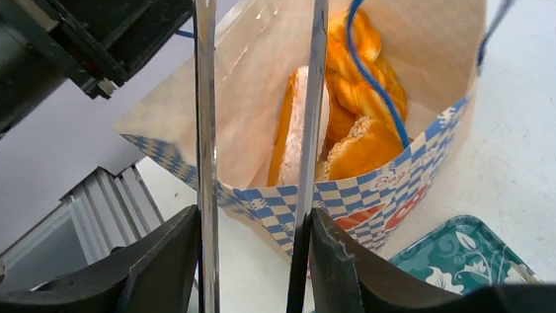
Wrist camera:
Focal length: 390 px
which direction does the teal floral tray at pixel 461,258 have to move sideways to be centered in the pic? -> Left
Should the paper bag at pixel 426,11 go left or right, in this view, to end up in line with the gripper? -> Left
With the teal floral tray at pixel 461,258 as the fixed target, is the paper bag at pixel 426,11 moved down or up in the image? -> Down
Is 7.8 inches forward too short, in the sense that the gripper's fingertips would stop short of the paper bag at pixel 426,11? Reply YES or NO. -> YES
